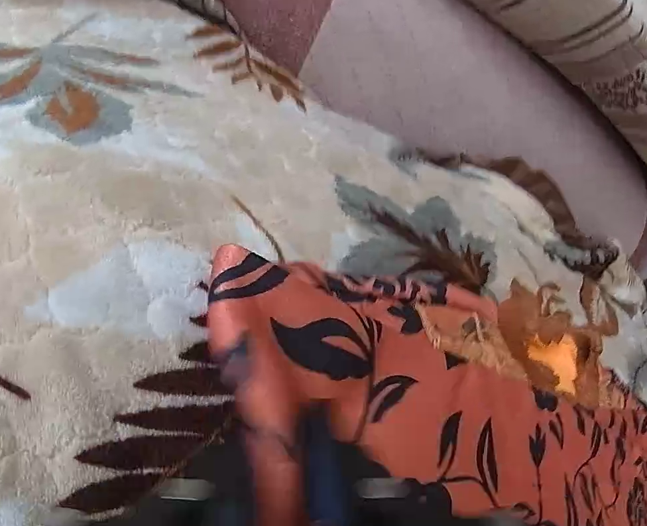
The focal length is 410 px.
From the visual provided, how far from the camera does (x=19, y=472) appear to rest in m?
0.074

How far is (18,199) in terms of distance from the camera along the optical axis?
0.118m

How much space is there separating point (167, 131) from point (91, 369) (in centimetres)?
13.7

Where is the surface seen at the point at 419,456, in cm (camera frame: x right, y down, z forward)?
(3.5, 6.5, 12.7)

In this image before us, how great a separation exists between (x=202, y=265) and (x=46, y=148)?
0.291 ft

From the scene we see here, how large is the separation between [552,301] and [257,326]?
0.321m

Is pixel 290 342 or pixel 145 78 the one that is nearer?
pixel 290 342

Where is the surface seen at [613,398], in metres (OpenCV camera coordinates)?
(0.267, 0.110, 0.284)

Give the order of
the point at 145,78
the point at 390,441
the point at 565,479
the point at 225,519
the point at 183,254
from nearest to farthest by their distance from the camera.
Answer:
1. the point at 225,519
2. the point at 390,441
3. the point at 183,254
4. the point at 565,479
5. the point at 145,78

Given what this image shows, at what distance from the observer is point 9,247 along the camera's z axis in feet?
0.352

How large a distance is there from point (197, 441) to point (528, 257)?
35.2 centimetres

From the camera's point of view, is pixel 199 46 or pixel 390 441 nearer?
pixel 390 441

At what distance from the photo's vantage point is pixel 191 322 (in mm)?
133

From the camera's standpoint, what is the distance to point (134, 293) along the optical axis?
0.126 m

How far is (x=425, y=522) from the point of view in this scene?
0.068 m

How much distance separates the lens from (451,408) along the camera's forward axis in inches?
5.86

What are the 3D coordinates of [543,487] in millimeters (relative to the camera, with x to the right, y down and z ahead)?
(112, 105, 156)

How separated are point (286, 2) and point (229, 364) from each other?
0.334 meters

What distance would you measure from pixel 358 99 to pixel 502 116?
0.164 m

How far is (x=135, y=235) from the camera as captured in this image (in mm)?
139

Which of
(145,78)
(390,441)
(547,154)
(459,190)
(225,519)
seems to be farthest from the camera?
(547,154)

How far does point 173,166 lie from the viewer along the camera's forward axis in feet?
0.577

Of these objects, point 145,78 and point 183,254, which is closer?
point 183,254
